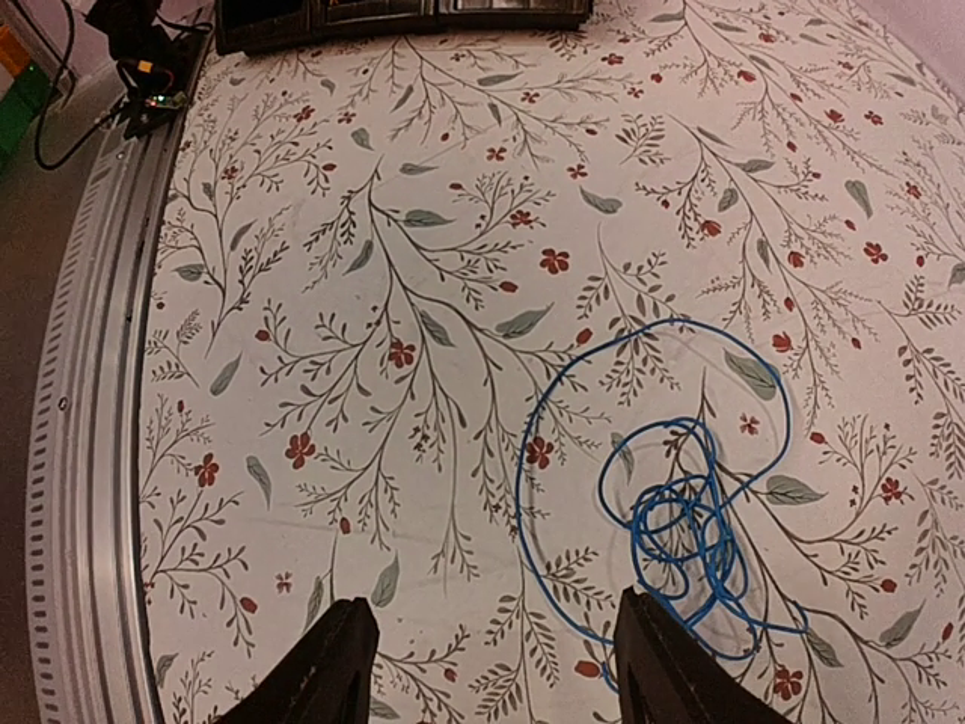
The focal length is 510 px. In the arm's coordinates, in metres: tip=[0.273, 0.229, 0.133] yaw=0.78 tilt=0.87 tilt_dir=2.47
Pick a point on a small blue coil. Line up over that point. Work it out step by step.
Small blue coil: at (695, 501)
Going straight down, the gripper lands at: (531, 594)
Error right in the image ≈ 0.075 m
Error up in the image ≈ 0.035 m
Image right, in the arm's axes = (cos(yaw), sin(yaw)) = (cos(0.78), sin(0.78)) = (0.711, 0.703)
Image up, in the arm's axes = (-sin(yaw), cos(yaw)) = (-0.703, 0.711)
Move = error right · image right + error up · image up = 0.075 · (0.711, 0.703) + 0.035 · (-0.703, 0.711) = (0.029, 0.078) m
New position = tip + move = (0.273, 0.229) + (0.029, 0.078) = (0.302, 0.307) m
Length of the move = √(0.029² + 0.078²) = 0.083 m
Lined up before moving (within 0.02 m)? 0.083 ≥ 0.02, so no
